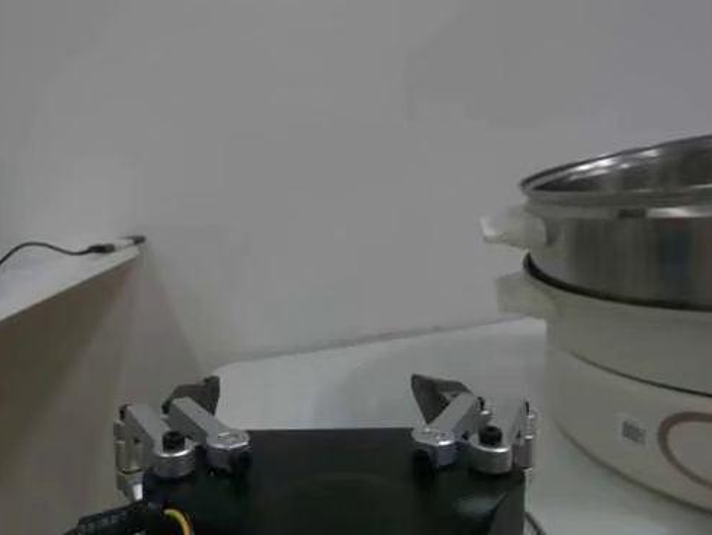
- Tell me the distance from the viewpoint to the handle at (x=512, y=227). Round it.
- about 38 centimetres
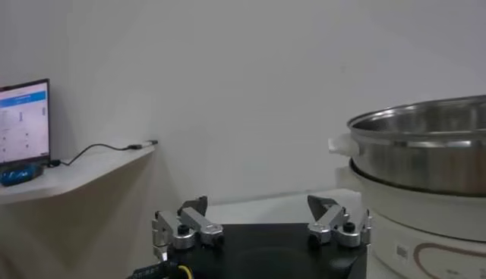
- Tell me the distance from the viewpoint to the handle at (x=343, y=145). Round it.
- about 40 centimetres
